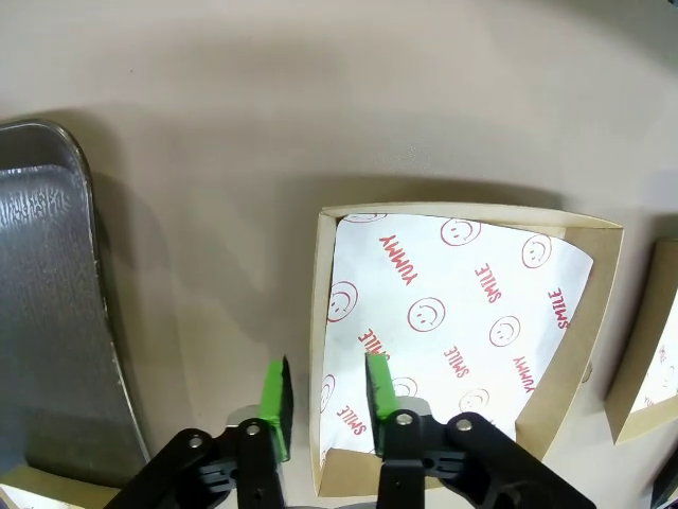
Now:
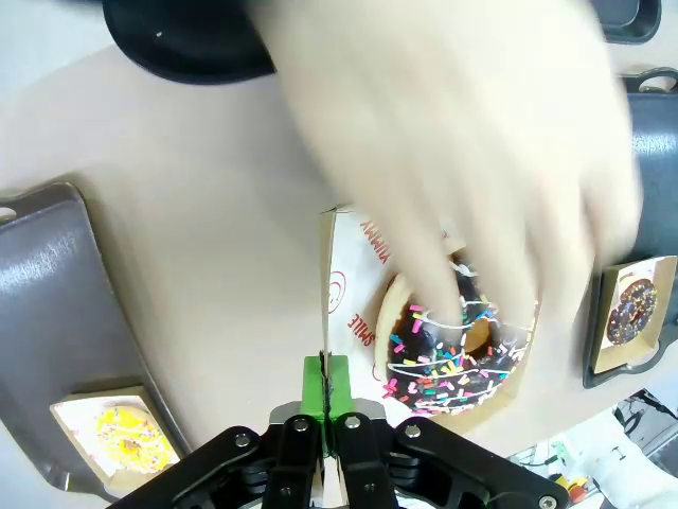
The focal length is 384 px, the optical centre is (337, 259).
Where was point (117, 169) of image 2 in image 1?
[178, 126]
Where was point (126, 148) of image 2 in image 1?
[212, 89]
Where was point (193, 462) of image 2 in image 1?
on the gripper
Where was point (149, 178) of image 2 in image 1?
[249, 167]
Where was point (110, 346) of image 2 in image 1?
[98, 435]
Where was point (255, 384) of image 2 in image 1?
out of view
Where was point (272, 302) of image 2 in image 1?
hidden
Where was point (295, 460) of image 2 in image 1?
on the gripper
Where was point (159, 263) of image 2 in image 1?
[223, 338]
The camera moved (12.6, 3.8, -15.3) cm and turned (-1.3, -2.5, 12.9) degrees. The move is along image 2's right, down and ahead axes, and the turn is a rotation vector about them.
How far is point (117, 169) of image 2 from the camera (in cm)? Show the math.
In image 1: (178, 126)
Lens distortion: too large to triangulate
Estimated depth ≈ 29.1 cm
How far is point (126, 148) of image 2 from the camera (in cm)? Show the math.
In image 1: (212, 89)
Lens distortion: too large to triangulate
Estimated depth ≈ 28.7 cm
